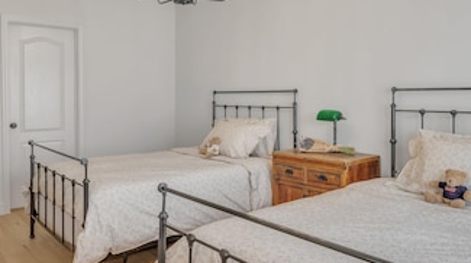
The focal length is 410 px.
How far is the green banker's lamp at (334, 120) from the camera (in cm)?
326.8
